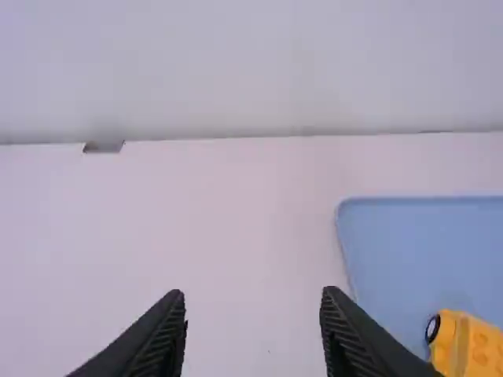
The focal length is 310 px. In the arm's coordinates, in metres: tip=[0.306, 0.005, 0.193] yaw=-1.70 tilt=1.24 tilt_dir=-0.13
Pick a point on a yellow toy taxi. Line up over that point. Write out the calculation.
Yellow toy taxi: pixel (465, 345)
Where the gripper would land: below the picture
Gap right in the picture ≈ 0.171 m
Gap up in the picture ≈ 0.046 m
Picture right, in the arm's axes = (cos(yaw), sin(yaw)) = (cos(-1.70), sin(-1.70)) = (-0.129, -0.992)
Picture up, in the arm's axes = (-sin(yaw), cos(yaw)) = (0.992, -0.129)
Move = gap right * picture right + gap up * picture up = 0.171 * (-0.129, -0.992) + 0.046 * (0.992, -0.129) = (0.024, -0.176) m
New position = tip + move = (0.306, 0.005) + (0.024, -0.176) = (0.330, -0.171) m
Distance to move = sqrt(0.024^2 + (-0.176)^2) = 0.178 m
Lined up to begin with (within 0.02 m)? 0.178 >= 0.02, so no
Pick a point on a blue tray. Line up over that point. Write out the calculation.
Blue tray: pixel (421, 257)
Where the gripper would land: below the picture
Gap right in the picture ≈ 0.197 m
Gap up in the picture ≈ 0.163 m
Picture right, in the arm's axes = (cos(yaw), sin(yaw)) = (cos(-1.70), sin(-1.70)) = (-0.129, -0.992)
Picture up, in the arm's axes = (-sin(yaw), cos(yaw)) = (0.992, -0.129)
Move = gap right * picture right + gap up * picture up = 0.197 * (-0.129, -0.992) + 0.163 * (0.992, -0.129) = (0.136, -0.216) m
New position = tip + move = (0.306, 0.005) + (0.136, -0.216) = (0.442, -0.211) m
Distance to move = sqrt(0.136^2 + (-0.216)^2) = 0.255 m
Lined up to begin with (within 0.02 m)? 0.255 >= 0.02, so no
